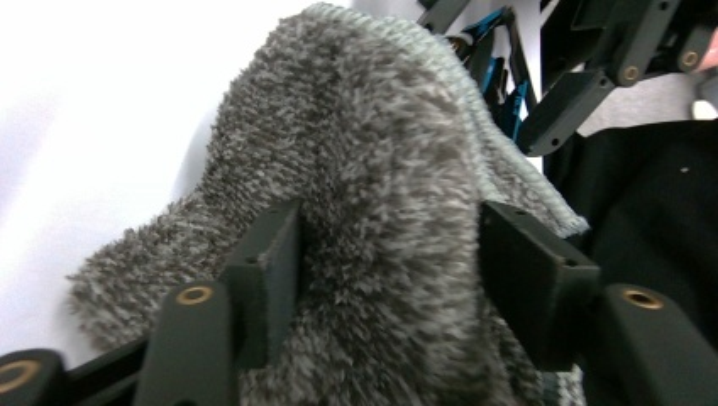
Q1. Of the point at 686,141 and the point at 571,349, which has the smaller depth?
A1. point at 571,349

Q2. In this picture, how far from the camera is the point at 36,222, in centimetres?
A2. 11.7

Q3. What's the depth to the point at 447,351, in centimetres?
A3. 7.8

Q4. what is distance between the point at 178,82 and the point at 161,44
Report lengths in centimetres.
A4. 1.7

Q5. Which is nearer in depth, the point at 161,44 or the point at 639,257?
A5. point at 161,44

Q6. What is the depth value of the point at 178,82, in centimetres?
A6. 14.6

